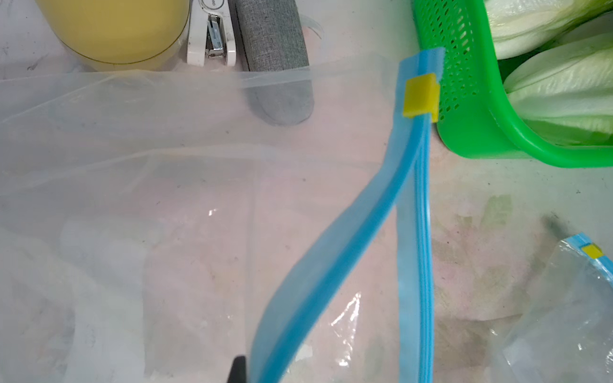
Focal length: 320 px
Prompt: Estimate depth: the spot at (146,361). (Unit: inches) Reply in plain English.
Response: The spot at (146,361) is at a depth of 9.0 inches.

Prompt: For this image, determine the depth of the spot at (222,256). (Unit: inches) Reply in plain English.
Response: From where the picture was taken, the spot at (222,256) is about 10.2 inches away.

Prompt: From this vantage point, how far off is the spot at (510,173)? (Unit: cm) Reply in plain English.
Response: Relative to the camera, the spot at (510,173) sits at a depth of 38.1 centimetres.

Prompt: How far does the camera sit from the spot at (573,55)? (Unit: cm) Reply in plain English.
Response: From the lens, the spot at (573,55) is about 30.8 centimetres away.

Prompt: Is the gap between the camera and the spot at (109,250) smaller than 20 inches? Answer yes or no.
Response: yes

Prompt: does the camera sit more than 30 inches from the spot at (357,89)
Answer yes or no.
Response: no

